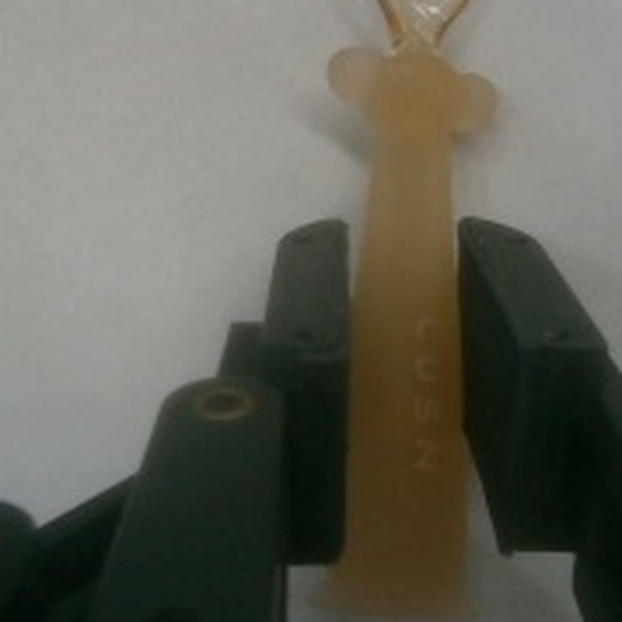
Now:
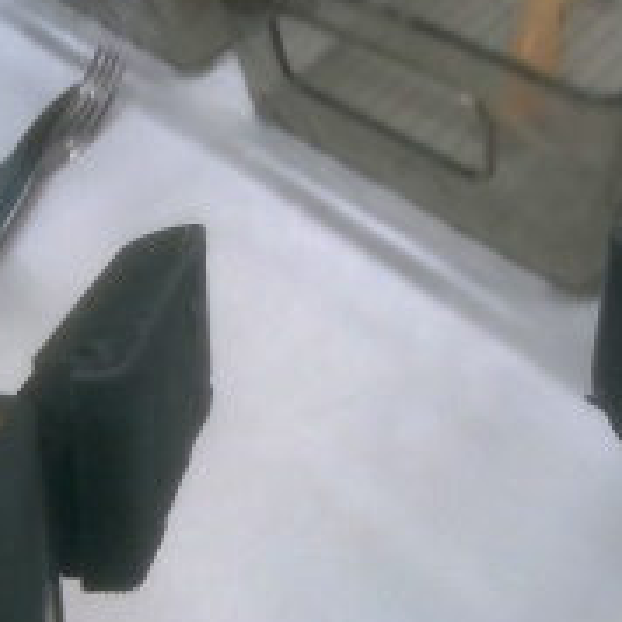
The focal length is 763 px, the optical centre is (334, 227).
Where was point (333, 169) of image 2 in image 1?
out of view
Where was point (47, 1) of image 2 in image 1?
out of view
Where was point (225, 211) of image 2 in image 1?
out of view
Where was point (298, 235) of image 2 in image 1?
out of view
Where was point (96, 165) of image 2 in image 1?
out of view
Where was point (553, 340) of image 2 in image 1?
out of view
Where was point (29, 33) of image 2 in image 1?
out of view
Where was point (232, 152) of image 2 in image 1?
out of view
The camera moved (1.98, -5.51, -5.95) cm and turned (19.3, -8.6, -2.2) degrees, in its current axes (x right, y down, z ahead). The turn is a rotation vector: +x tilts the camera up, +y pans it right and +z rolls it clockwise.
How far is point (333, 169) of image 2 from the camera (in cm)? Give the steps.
Match in image 1: out of view, so can't triangulate
Depth ≈ 26.8 cm
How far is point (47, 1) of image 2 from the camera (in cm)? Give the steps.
Match in image 1: out of view, so can't triangulate
Depth ≈ 37.7 cm
